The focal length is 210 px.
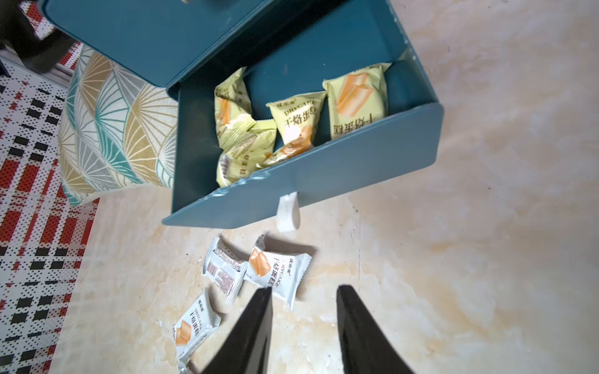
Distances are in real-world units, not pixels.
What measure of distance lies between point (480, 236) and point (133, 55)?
1.008ft

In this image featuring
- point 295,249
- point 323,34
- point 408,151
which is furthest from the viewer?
point 295,249

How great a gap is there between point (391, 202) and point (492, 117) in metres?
0.113

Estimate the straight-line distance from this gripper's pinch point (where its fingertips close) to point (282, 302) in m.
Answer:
0.171

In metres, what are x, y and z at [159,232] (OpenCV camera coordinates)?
(-0.278, 0.089, 0.411)

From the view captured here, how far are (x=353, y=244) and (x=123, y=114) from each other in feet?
1.091

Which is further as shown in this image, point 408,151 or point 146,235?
point 146,235

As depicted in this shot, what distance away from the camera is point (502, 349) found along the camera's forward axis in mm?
150

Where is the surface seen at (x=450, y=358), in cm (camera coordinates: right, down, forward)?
(11.6, 12.7, 16.3)

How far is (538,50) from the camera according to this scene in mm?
186

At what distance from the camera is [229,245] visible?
31.1 cm

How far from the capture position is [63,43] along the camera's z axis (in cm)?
18.3

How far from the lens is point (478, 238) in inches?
6.82

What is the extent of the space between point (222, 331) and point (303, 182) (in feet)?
0.837

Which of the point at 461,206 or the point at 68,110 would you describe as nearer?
the point at 461,206

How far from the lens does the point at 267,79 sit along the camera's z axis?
23.1 cm

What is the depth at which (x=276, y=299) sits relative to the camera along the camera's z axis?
249mm

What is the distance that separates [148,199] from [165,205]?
0.079 m

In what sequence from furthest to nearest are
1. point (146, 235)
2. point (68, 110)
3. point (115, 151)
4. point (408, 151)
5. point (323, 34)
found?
point (146, 235) → point (68, 110) → point (115, 151) → point (323, 34) → point (408, 151)

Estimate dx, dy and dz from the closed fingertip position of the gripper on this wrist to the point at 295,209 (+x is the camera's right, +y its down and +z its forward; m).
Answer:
(-0.004, -0.035, 0.043)

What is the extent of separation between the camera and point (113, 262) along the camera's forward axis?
47.4 cm

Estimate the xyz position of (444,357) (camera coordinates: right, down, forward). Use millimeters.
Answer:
(112, 127, 164)

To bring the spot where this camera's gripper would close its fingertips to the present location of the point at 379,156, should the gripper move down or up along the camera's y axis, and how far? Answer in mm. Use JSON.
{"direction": "up", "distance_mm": 65}

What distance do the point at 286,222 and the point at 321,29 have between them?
18.4 centimetres

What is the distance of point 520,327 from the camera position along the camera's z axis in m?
0.149

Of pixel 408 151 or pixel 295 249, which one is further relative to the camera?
pixel 295 249

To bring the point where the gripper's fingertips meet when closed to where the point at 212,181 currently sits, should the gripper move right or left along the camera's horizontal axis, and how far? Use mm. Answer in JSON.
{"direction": "left", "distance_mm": 85}
